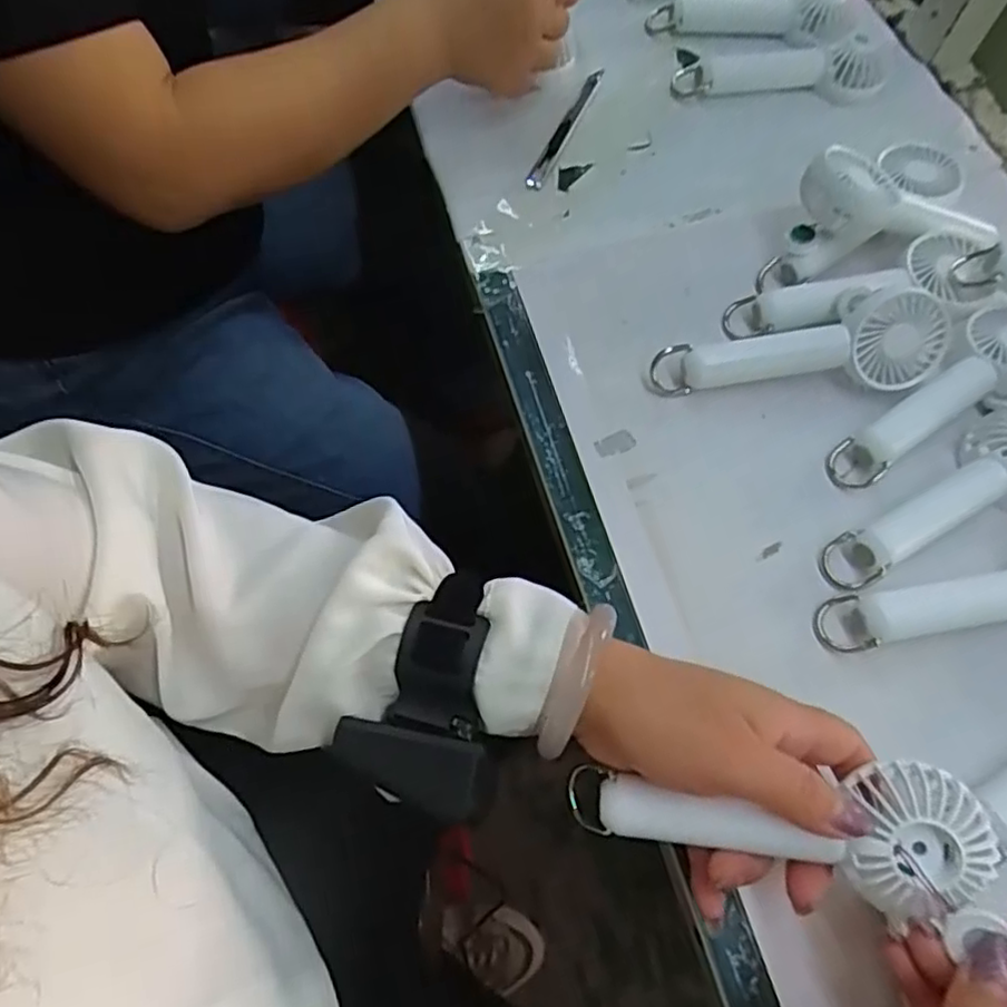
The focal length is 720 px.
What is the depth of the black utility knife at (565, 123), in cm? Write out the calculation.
Edge pixels: (601, 69), (529, 189)
Physical size parallel to the image plane ≈ 10.2 cm
Apparent size = √((601 - 529)² + (189 - 69)²) = 140 px
Distance = focal length · physical size / apparent size = 720 · 10.2 / 140 = 52.5 cm
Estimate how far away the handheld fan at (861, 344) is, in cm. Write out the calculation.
Edge pixels: (653, 391), (948, 312)
Physical size parallel to the image plane ≈ 17.7 cm
Apparent size = √((948 - 653)² + (391 - 312)²) = 305 px
Distance = focal length · physical size / apparent size = 720 · 17.7 / 305 = 41.8 cm
